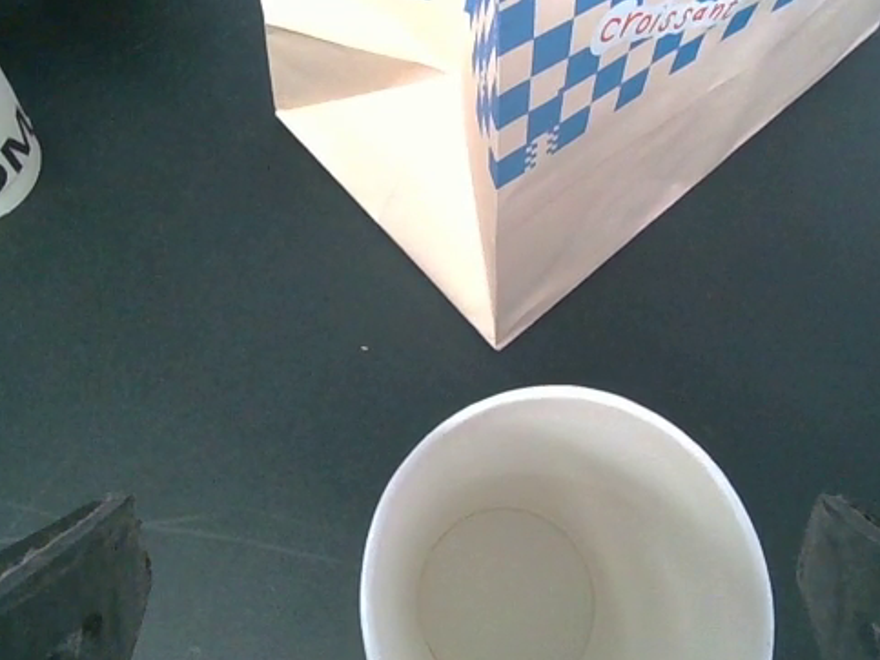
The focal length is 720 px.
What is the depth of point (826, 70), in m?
0.351
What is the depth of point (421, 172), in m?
0.275
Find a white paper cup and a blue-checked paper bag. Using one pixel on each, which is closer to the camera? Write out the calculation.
White paper cup: at (563, 562), depth ≈ 25.0 cm
Blue-checked paper bag: at (523, 42), depth ≈ 16.0 cm
Depths: 16.0 < 25.0
Answer: blue-checked paper bag
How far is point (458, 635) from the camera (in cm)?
23.8
